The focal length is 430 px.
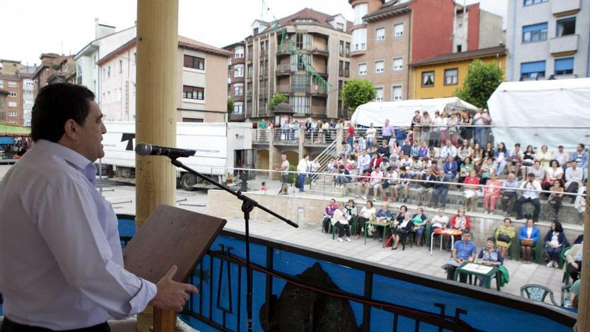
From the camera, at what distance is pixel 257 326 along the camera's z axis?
3154 mm

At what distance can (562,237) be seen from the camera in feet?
31.8

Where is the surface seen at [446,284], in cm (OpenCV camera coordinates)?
(75, 59, 211)

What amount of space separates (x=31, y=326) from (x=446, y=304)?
1837mm

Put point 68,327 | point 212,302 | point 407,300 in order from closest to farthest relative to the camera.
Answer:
point 68,327
point 407,300
point 212,302

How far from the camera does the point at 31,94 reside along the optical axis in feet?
262

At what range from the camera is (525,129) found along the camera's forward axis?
45.1 feet

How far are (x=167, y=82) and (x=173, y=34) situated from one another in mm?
396

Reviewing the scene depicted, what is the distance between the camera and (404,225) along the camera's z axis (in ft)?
40.3

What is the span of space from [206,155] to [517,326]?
2050cm

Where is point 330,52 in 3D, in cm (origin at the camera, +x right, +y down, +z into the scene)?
(411, -1300, 4884)

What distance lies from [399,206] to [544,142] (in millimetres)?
5114

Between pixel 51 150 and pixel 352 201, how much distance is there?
12.4 metres

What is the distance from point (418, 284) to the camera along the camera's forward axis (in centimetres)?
222

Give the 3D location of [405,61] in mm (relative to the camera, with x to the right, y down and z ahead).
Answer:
(8747, -8245, 33562)

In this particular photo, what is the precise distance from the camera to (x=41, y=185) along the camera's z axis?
58.5 inches

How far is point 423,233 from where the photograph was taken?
12133 millimetres

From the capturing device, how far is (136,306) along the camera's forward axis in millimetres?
1553

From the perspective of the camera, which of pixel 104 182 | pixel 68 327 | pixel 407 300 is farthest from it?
pixel 104 182

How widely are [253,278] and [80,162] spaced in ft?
5.88

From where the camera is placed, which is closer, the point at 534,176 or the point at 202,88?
the point at 534,176

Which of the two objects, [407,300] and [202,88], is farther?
[202,88]

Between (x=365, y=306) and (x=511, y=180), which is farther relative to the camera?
(x=511, y=180)
